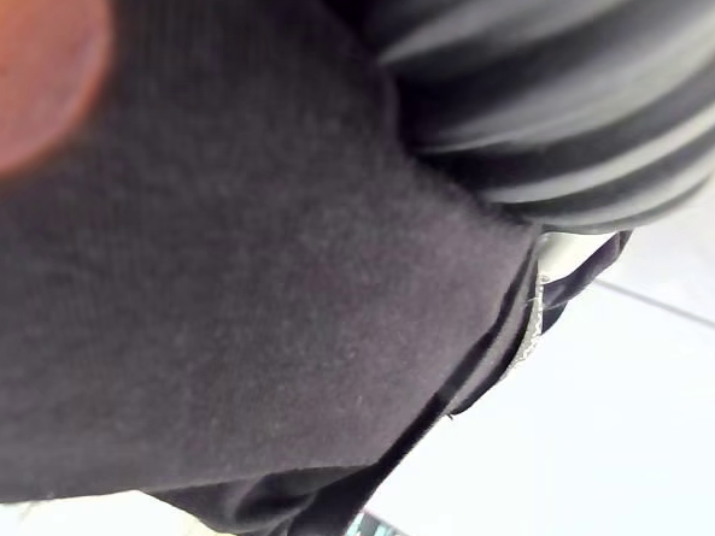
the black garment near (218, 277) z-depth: 0.053 m
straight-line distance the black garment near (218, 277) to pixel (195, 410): 0.024 m
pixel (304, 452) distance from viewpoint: 0.077 m
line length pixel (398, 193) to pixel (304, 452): 0.057 m
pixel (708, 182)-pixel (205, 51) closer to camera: Pixel (205, 51)
